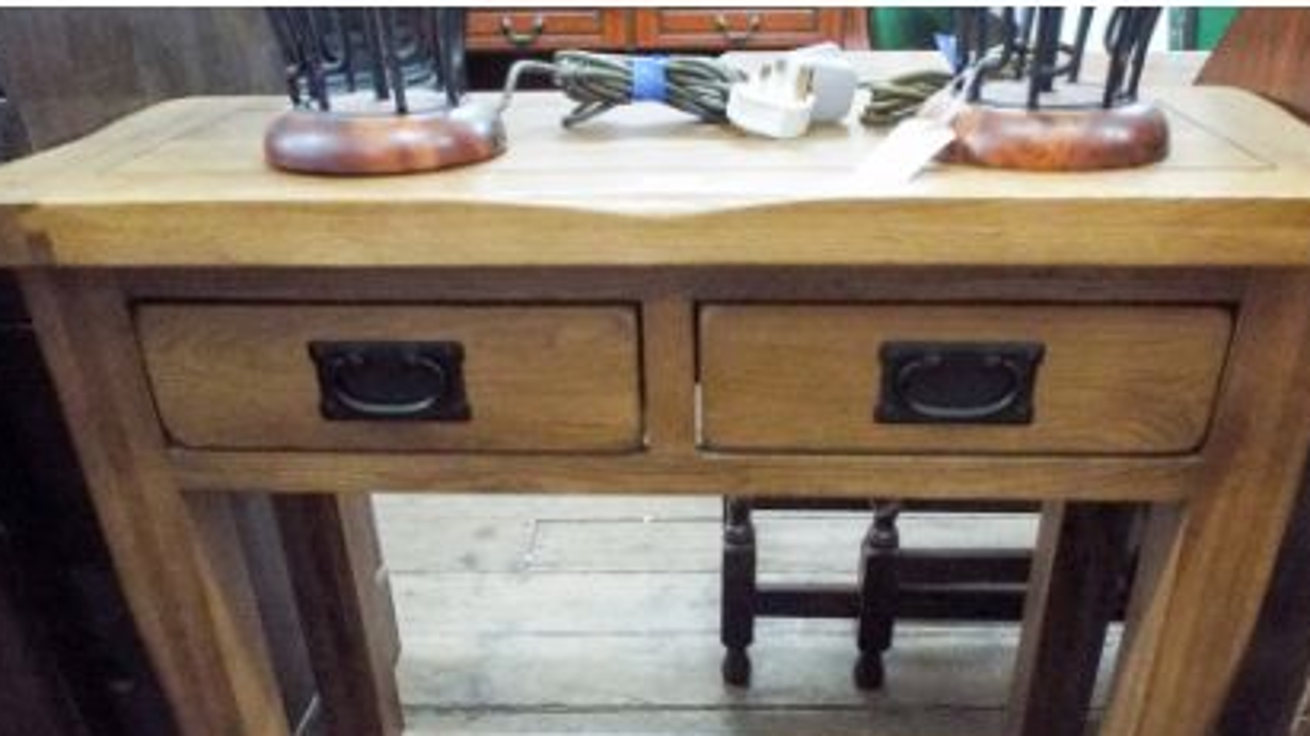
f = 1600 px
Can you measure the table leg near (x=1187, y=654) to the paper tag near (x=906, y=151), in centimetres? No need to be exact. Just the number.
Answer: 42
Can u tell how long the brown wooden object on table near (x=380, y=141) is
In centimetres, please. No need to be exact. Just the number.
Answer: 15
